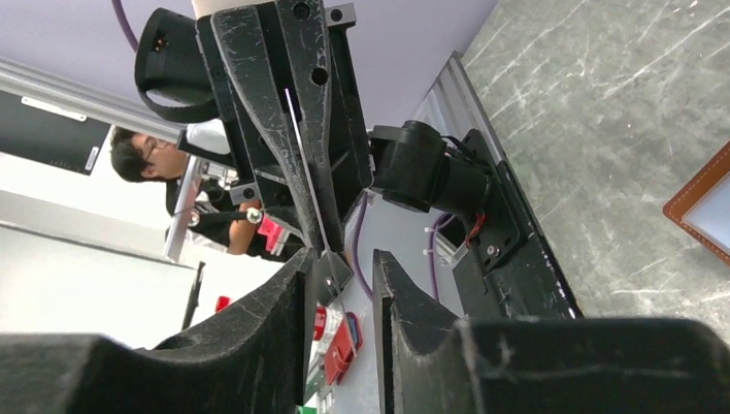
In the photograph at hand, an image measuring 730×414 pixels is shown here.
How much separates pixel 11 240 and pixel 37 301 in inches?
17.11

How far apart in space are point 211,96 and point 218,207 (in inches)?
53.63

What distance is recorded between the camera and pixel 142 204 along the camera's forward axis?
117.81 inches

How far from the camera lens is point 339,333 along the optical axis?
0.787 m

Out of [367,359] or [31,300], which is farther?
[31,300]

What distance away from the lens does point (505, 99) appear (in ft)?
1.813

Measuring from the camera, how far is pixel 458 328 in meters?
0.034

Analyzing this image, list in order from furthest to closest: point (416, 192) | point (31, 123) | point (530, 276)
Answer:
point (31, 123) → point (416, 192) → point (530, 276)

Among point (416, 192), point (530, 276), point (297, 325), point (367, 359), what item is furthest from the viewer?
point (367, 359)

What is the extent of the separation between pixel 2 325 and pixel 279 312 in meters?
3.240

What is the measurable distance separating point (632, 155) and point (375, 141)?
0.235 m

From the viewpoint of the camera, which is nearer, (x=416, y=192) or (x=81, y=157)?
(x=416, y=192)

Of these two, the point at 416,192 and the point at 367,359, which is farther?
the point at 367,359

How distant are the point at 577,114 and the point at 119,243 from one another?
3.094m

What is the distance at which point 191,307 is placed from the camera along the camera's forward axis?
2.991 meters

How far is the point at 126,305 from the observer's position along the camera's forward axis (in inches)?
111.48

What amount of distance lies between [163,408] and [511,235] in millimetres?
448

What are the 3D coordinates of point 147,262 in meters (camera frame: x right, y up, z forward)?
(-1.462, -0.375, 2.999)

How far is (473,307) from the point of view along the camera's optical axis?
1.597ft

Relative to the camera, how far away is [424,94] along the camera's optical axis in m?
0.772

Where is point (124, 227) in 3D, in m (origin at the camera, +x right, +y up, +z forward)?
(-1.590, -0.136, 2.934)

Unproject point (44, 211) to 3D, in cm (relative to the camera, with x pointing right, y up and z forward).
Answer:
(-204.6, -2.7, 282.2)

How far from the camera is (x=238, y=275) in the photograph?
2846 millimetres
